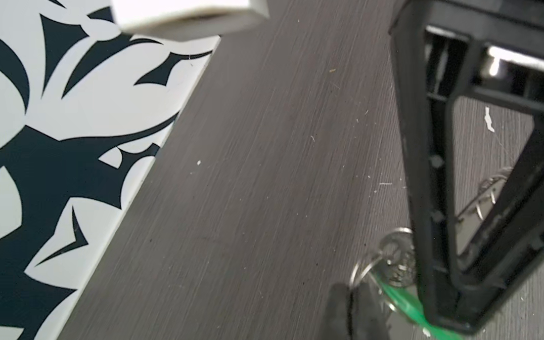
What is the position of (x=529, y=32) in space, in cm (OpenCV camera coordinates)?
(5.1, -2.5, 5.5)

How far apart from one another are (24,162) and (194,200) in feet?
0.773

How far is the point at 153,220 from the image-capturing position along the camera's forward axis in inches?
24.46

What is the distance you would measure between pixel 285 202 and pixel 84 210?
35.3 centimetres

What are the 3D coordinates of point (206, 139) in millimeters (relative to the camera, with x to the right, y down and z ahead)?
(-109, -54, 639)

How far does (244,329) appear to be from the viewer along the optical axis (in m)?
0.456

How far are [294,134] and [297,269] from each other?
0.188 m

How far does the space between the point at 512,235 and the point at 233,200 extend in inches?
18.89

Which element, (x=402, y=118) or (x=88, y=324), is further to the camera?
(x=88, y=324)

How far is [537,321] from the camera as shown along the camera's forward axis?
291 millimetres

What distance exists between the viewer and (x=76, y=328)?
2.007 ft

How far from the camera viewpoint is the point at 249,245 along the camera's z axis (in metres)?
0.500

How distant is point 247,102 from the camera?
2.051 feet

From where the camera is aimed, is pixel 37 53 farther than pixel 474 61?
Yes

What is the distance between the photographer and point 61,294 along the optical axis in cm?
65.0

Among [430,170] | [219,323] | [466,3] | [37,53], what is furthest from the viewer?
[37,53]

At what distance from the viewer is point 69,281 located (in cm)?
65.6

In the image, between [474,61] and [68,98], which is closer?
[474,61]

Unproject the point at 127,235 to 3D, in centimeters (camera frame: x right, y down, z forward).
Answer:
(-22.2, 9.1, 64.0)

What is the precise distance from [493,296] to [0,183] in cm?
63.9

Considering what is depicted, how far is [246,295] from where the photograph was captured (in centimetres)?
47.2

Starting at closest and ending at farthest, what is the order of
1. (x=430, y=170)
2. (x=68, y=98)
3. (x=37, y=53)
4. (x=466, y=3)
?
(x=466, y=3) < (x=430, y=170) < (x=37, y=53) < (x=68, y=98)
